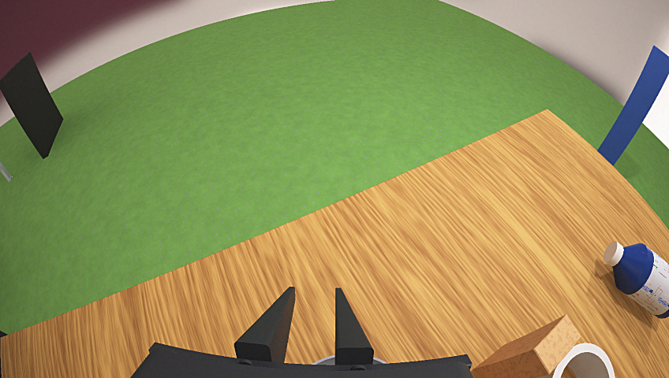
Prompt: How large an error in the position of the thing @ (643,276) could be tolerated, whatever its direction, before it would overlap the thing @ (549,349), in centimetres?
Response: 18 cm

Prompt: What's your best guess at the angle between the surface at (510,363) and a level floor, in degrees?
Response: 90°

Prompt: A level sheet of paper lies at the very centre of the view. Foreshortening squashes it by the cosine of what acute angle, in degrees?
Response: 40°

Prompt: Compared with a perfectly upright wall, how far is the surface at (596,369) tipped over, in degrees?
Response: 0°

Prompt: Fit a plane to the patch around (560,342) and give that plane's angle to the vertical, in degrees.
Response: 90°

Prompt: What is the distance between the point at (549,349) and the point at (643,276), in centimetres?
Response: 24 cm

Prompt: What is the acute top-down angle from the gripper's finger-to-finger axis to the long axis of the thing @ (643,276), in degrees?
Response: 38°

